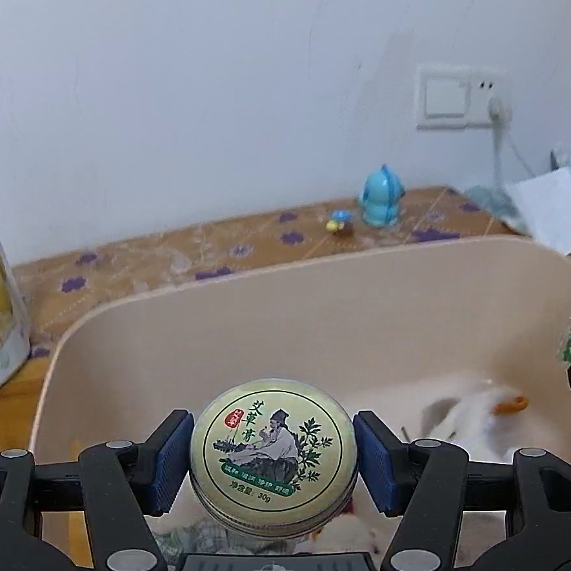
direction to move the round gold balm tin at (x=273, y=455) to reach the blue figurine at (x=382, y=197), left or right: right
the depth move for the beige plastic bin at (x=340, y=297) to reach the round gold balm tin at (x=273, y=455), relative to the camera, is closer
Judged by distance to the camera, the beige plastic bin at (x=340, y=297) versus the blue figurine at (x=382, y=197) is closer.
